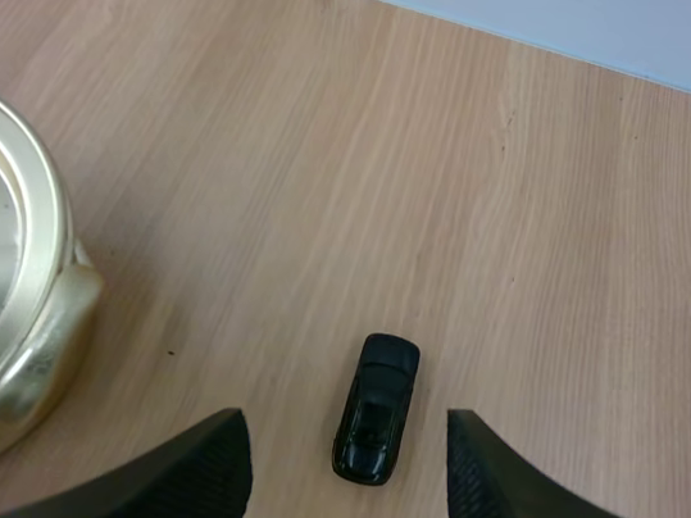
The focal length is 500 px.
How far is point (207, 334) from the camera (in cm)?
23.8
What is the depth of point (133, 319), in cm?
23.6
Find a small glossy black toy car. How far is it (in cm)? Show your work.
Pixel: (368, 437)
Opposite edges: (357, 482), (394, 337)
Span in pixels = √((394 − 357)² + (482 − 337)²) = 150 px
Real span ≈ 6.6 cm
Depth = focal length × real span ÷ span in pixels = 500 × 6.6 ÷ 150 = 22.0 cm
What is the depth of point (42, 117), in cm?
27.1
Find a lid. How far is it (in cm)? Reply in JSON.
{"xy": [26, 199], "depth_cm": 17.4}
